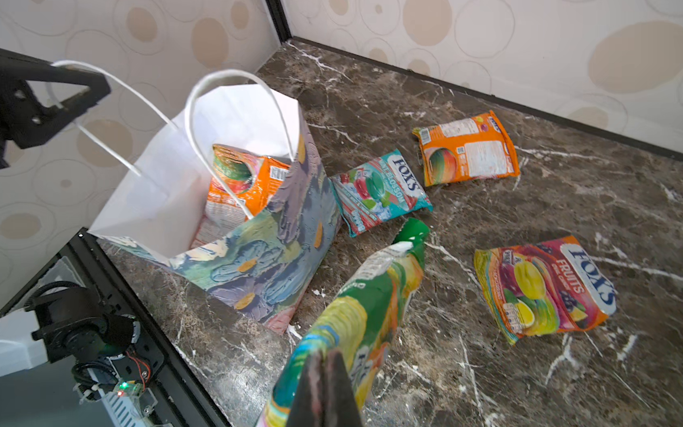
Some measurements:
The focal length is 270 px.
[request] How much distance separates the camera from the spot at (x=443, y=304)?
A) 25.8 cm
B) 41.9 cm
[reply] B
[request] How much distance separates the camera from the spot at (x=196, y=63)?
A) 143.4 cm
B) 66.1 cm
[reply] B
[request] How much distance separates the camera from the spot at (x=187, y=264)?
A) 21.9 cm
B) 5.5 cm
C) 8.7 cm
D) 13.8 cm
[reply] A
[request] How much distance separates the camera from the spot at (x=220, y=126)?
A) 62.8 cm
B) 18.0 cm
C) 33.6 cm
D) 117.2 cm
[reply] C
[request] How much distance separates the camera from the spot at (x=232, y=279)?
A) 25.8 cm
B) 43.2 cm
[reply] A
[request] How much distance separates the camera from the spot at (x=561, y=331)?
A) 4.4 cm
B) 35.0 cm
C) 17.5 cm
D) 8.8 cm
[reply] B
